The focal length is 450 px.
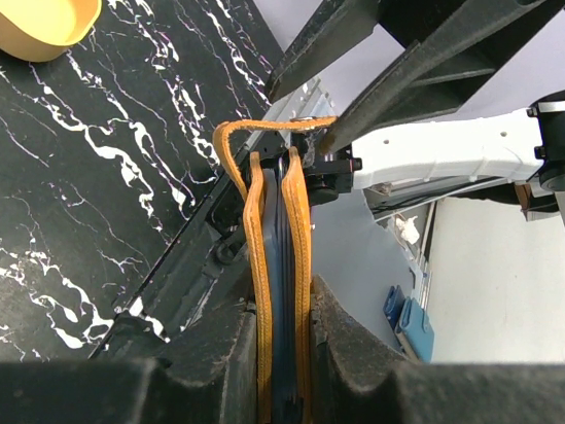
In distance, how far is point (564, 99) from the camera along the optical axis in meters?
0.445

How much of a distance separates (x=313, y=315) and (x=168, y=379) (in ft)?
0.227

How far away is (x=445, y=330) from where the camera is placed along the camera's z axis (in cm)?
259.0

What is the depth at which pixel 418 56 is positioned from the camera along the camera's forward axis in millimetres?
146

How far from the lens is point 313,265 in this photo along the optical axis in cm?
64.8

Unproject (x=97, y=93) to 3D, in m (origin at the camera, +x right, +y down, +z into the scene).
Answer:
(-0.173, -0.111, 0.418)

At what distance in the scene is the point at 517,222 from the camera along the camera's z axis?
298.8 centimetres

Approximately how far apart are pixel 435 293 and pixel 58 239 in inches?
109.70

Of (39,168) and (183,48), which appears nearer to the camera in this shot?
(39,168)

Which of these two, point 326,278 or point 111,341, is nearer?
point 111,341

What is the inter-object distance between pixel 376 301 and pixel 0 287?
60.1cm

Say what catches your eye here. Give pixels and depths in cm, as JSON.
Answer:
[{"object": "small orange-tan leather card holder", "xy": [278, 214], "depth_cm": 11.2}]

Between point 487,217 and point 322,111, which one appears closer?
point 322,111

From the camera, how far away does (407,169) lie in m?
0.474

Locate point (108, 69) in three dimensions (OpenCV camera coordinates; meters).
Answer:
(-0.168, -0.138, 0.434)

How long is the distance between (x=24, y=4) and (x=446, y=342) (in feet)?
8.570

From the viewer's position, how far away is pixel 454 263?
295.8cm

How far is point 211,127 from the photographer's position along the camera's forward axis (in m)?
0.535
